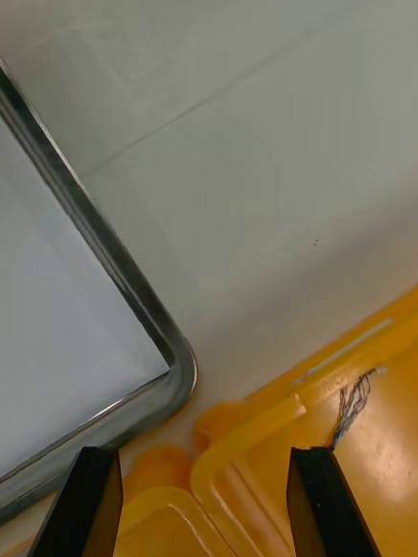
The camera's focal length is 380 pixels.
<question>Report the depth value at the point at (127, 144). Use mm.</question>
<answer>281 millimetres</answer>
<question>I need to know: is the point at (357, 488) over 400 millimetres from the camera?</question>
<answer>no</answer>
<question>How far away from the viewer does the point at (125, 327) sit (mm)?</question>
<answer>294 millimetres</answer>
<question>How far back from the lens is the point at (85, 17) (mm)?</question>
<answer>270 millimetres</answer>
